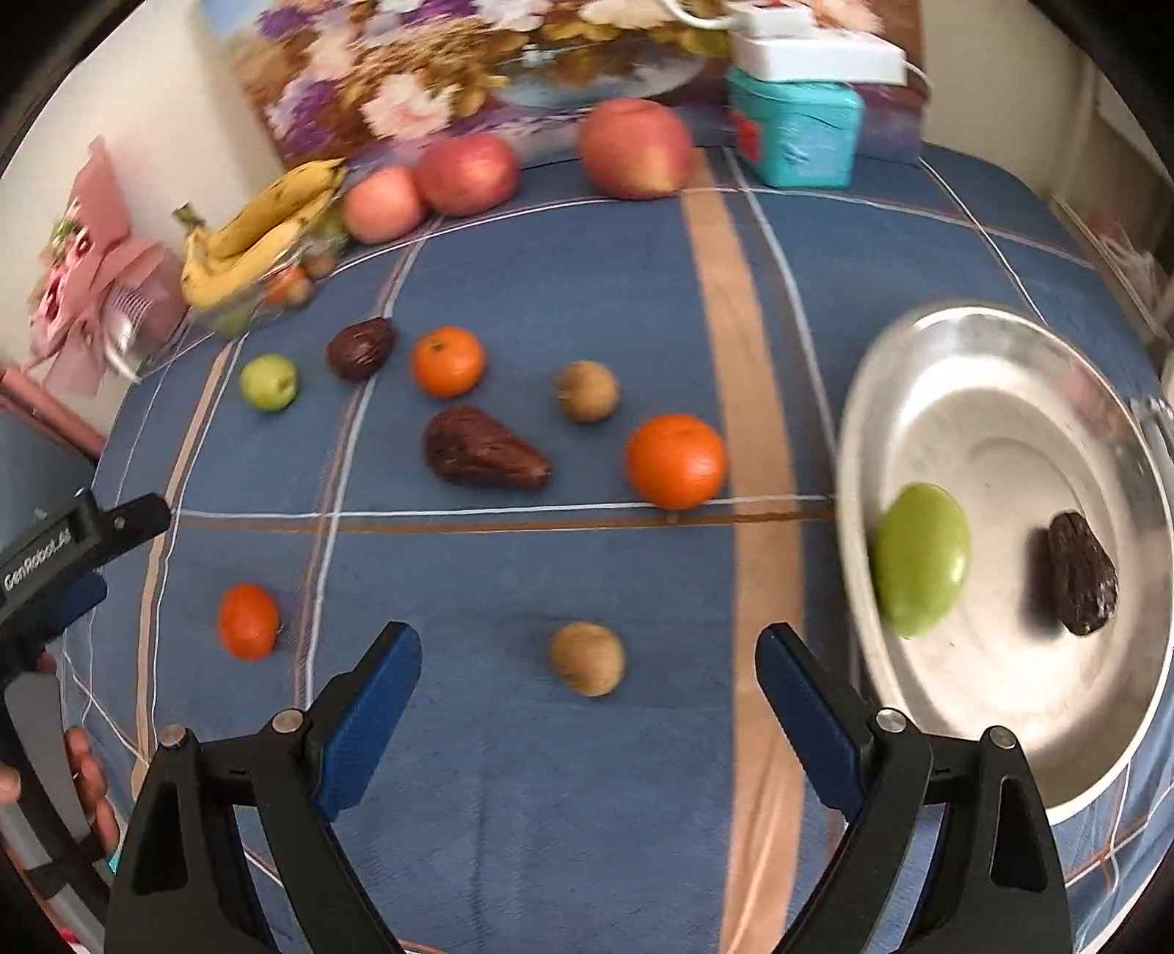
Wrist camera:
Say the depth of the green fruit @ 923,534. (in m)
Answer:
0.118 metres
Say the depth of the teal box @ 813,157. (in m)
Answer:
0.205 metres
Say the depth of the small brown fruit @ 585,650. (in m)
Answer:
0.143 metres
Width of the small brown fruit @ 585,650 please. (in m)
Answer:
0.027 metres
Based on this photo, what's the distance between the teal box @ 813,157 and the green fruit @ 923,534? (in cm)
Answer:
26.1 centimetres
